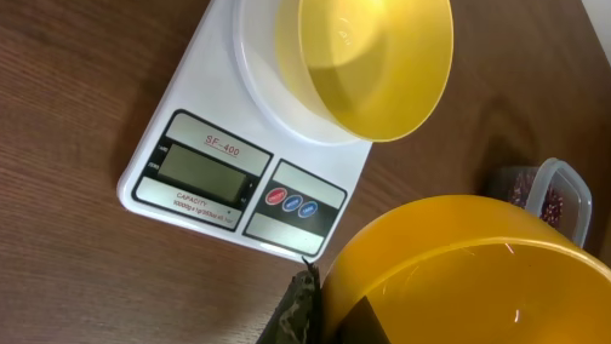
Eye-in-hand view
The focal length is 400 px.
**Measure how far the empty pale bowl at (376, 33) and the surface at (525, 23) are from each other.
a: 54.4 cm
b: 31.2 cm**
b

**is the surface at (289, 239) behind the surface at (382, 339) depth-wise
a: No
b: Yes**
b

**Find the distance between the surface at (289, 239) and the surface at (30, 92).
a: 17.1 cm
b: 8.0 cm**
a

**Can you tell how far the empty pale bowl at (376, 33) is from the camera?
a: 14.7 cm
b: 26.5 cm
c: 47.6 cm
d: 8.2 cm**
b

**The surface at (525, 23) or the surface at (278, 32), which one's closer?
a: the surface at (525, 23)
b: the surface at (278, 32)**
b

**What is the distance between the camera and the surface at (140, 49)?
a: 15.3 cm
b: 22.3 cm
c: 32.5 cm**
b

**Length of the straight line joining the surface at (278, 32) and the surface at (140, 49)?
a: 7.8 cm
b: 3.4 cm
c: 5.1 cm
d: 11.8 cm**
a

